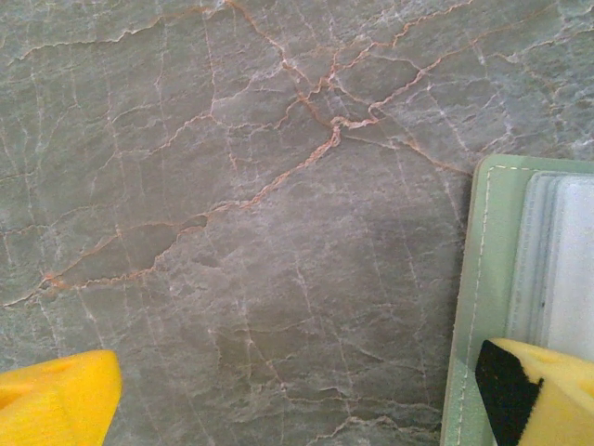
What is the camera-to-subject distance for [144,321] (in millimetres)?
130

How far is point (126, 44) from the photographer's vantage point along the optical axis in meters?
0.14

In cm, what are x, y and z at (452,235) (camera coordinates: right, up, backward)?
(4.6, -0.3, -10.5)

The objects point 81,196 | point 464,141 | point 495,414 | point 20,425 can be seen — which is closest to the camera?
point 20,425

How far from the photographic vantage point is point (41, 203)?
14.8 centimetres

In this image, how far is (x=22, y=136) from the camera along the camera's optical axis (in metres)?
0.15

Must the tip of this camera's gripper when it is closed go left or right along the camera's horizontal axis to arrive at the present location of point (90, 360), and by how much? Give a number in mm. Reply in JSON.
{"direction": "left", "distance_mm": 48}

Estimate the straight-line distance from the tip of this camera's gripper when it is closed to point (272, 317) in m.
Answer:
0.03

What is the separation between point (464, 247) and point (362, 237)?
0.096 ft

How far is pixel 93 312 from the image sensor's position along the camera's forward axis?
0.14 meters

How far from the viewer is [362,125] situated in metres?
0.12

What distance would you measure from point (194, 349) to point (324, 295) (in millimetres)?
49

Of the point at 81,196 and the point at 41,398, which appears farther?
the point at 81,196

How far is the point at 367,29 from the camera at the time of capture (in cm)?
11.7

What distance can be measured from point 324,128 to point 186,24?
0.227ft

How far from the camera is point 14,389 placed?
7.1 centimetres

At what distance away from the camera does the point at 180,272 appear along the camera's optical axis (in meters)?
0.13

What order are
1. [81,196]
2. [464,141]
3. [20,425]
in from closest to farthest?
[20,425] < [464,141] < [81,196]

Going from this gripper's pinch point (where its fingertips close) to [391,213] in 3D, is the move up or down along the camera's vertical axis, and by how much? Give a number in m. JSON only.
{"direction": "up", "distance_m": 0.038}

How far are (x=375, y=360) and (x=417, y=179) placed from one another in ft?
0.18

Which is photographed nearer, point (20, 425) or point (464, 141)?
point (20, 425)

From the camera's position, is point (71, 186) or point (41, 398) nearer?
point (41, 398)

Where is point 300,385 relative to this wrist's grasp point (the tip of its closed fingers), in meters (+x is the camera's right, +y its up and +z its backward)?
(0.001, -0.016, -0.020)

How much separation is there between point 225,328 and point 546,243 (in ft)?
0.33

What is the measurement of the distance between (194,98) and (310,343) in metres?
0.10

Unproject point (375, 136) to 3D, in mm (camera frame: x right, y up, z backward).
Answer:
(26, 27, -114)

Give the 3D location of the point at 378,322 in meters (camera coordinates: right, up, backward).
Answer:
(0.026, -0.030, -0.109)
